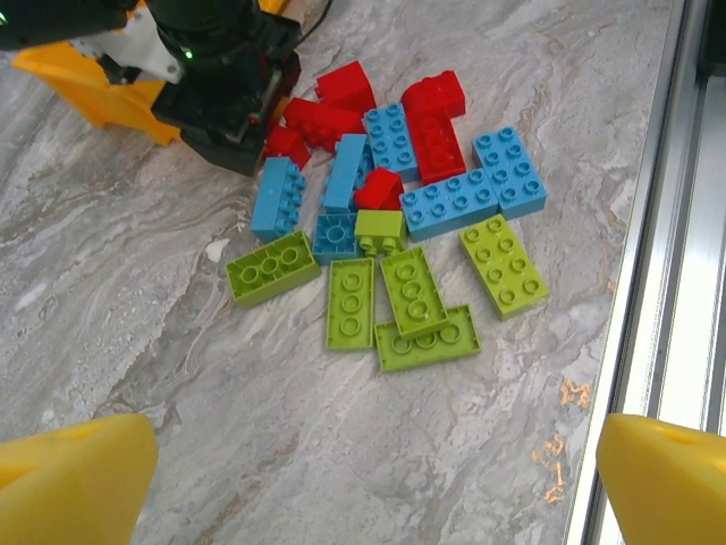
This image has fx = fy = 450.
Lining up the fingers on the blue brick seen at [500, 153] means moving them 90 millimeters right and 12 millimeters up.
The lime green lego seen at [513, 283] lies roughly 209 millimeters from the fingertips.
The forward offset of the lime green brick seen at [352, 288] from the gripper's fingertips along the gripper's pointing direction is 206 millimeters.
Along the tool axis, the blue brick seen at [500, 153] sits beyond the tool tip by 255 millimeters.
Compared with the fingertips, the lime green brick seen at [352, 288] sits off to the side by 15 millimeters left.
